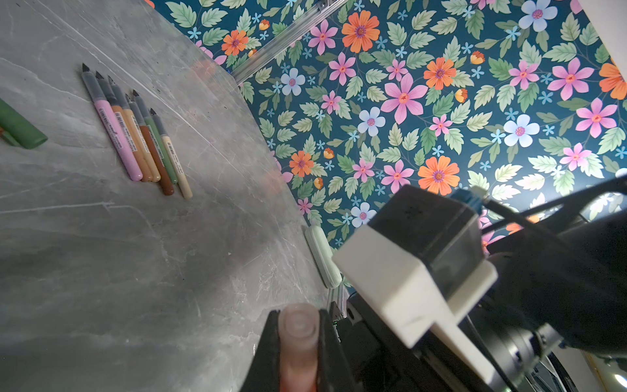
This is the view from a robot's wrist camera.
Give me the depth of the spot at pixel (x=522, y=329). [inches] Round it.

Close to 5 inches.

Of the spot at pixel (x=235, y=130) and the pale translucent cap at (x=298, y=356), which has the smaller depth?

The pale translucent cap at (x=298, y=356).

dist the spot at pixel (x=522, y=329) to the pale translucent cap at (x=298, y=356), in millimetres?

My estimate is 147 millimetres.

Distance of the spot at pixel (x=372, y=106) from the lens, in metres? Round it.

About 0.72 metres.

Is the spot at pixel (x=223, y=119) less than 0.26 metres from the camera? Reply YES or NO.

NO.

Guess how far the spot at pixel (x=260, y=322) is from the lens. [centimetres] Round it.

Estimated at 30 centimetres.

